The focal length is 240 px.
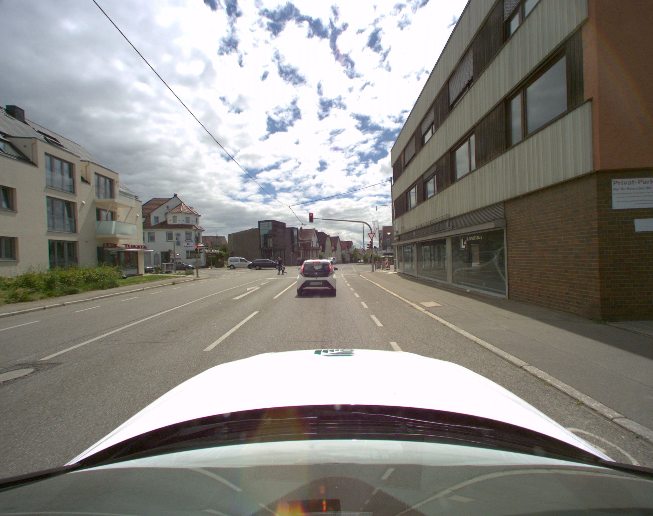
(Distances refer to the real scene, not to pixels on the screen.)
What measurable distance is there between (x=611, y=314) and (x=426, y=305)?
3.71 meters

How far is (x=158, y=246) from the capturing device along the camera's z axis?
4365cm

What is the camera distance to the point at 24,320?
733 centimetres

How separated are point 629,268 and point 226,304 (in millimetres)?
10160

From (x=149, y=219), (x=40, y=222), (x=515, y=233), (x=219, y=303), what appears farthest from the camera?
(x=149, y=219)

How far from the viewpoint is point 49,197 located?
624 inches

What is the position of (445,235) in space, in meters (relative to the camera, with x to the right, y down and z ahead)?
(5.13, -0.95, 11.00)

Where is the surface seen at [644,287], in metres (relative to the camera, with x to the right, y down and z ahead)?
(6.29, 0.61, 4.91)

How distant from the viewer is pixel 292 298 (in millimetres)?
9383

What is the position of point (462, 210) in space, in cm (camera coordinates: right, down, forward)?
(525, -182, 978)

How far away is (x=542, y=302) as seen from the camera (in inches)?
248

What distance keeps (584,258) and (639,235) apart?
988 millimetres

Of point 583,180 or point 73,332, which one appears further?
point 73,332

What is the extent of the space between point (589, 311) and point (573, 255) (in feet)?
3.96

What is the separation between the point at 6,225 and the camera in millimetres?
13375

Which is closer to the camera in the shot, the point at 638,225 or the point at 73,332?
the point at 638,225

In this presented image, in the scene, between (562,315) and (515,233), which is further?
(515,233)

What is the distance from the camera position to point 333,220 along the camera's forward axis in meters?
25.7

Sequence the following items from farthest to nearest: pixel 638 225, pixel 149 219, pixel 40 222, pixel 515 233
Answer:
pixel 149 219 > pixel 40 222 > pixel 515 233 > pixel 638 225

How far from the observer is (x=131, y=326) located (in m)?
5.82

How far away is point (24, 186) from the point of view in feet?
46.8

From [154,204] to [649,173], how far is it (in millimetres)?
58203

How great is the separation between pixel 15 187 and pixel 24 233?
102 inches
